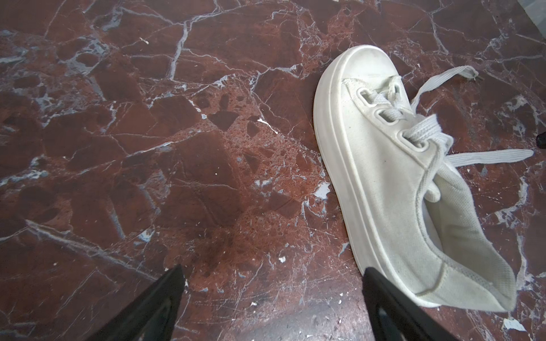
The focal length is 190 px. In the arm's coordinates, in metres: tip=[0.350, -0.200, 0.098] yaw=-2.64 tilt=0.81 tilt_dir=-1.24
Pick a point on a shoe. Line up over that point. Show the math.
Shoe: pixel (402, 191)
Going straight down, the gripper lands at: (253, 262)
Offset right in the picture ≈ 0.112 m
Offset up in the picture ≈ 0.052 m
Picture right, in the arm's axes = (cos(yaw), sin(yaw)) = (cos(-2.64), sin(-2.64)) = (-0.877, -0.481)
Picture up, in the arm's axes = (-sin(yaw), cos(yaw)) = (0.481, -0.877)
Move = offset right × picture right + offset up × picture up = 0.112 × (-0.877, -0.481) + 0.052 × (0.481, -0.877) = (-0.073, -0.099) m
Goal = tip + move = (0.350, -0.200) + (-0.073, -0.099) = (0.277, -0.299) m
Length of the move = √((-0.073)² + (-0.099)²) = 0.123 m
Lined up to begin with (within 0.02 m)? 0.123 ≥ 0.02, so no
